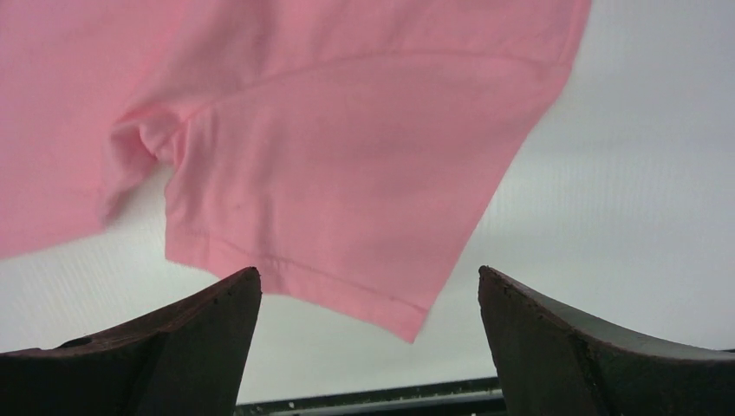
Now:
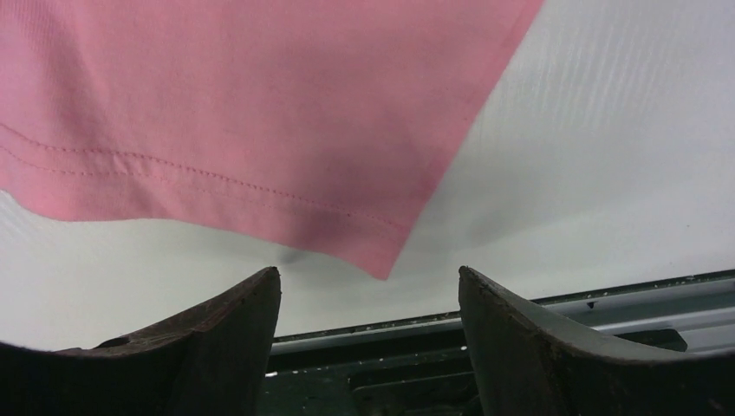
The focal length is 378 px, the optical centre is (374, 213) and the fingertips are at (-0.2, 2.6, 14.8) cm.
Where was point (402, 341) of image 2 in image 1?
[425, 409]
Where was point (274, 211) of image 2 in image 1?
[347, 295]
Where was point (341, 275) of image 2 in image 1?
[383, 344]
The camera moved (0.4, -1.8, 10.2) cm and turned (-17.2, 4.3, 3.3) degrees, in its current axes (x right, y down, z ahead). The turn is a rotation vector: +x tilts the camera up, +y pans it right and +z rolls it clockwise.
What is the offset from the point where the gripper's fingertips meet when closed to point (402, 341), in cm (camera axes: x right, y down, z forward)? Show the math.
Match in image 1: (425, 409)
Lens distortion: small
Without the rotation = (425, 409) rotated by (17.2, -4.3, -3.3) degrees = (400, 278)
Parallax in y = 278 − 341 = -63 px
Pixels from centre = 278 − 213 = 65 px
Depth = (focal length × move down − pixels from centre × move ahead) / parallax = (378 × (-1.8) − 65 × 10.2) / (-63) = (-680.4 − 663) / (-63) = -1343.4 / (-63) = 21.3 cm
Right of the camera = (x − centre x) × depth / focal length = (402 − 374) × 21.3 / 378 = 1.6 cm
Down from the camera = (y − centre y) × depth / focal length = (341 − 213) × 21.3 / 378 = 7.2 cm
From the fingertips = (right, down, depth) − fingertips = (1.6, 7.2, 21.3) − (-0.2, 2.6, 14.8) = (1.8, 4.6, 6.5) cm
If I closed now, would that point be between the fingertips? no
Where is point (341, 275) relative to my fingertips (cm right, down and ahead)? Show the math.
Match in image 1: (383, 344)
Lens distortion: small
Without the rotation = (383, 344) rotated by (17.2, -4.3, -3.3) degrees = (359, 226)
Parallax in y = 226 − 275 = -49 px
Pixels from centre = 226 − 213 = 13 px
Depth = (focal length × move down − pixels from centre × move ahead) / parallax = (378 × (-1.8) − 13 × 10.2) / (-49) = (-680.4 − 132.6) / (-49) = -813 / (-49) = 16.6 cm
Right of the camera = (x − centre x) × depth / focal length = (341 − 374) × 16.6 / 378 = -1.4 cm
Down from the camera = (y − centre y) × depth / focal length = (275 − 213) × 16.6 / 378 = 2.7 cm
From the fingertips = (right, down, depth) − fingertips = (-1.4, 2.7, 16.6) − (-0.2, 2.6, 14.8) = (-1.2, 0.1, 1.8) cm
If I closed now, would that point be between the fingertips? maybe
